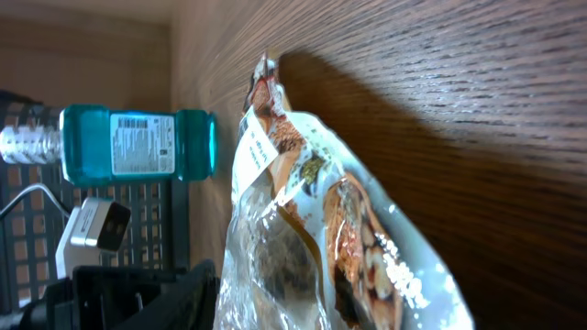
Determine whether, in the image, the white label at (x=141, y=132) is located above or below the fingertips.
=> above
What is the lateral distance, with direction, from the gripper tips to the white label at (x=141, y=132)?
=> left by 14.0 centimeters
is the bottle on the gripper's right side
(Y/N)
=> N
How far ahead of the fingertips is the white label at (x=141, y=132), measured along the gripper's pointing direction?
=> 19.1 centimeters
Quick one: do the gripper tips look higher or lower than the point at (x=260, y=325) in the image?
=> higher
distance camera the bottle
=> 27.2 centimeters
